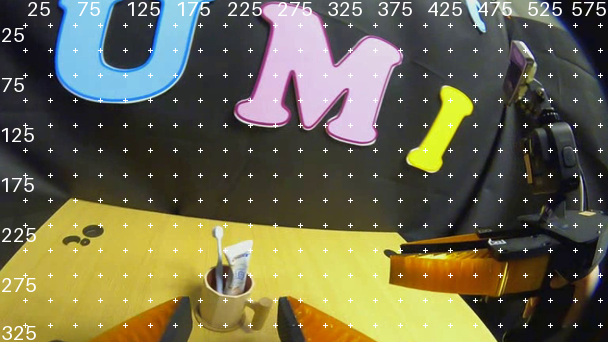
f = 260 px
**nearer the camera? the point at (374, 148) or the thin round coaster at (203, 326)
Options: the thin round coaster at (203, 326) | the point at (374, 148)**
the thin round coaster at (203, 326)

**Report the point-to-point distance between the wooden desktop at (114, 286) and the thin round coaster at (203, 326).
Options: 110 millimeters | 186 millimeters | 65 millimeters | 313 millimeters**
186 millimeters

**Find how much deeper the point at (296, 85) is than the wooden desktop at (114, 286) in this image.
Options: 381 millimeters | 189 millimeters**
189 millimeters

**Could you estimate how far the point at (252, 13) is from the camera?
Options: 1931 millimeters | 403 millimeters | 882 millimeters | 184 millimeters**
403 millimeters

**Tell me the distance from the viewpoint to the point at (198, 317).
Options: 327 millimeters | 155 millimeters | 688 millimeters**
327 millimeters

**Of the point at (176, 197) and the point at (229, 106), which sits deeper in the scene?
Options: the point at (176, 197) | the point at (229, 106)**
the point at (176, 197)

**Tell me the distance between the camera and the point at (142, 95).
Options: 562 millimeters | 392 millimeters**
392 millimeters

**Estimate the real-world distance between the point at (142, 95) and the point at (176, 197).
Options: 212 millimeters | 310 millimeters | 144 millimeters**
310 millimeters

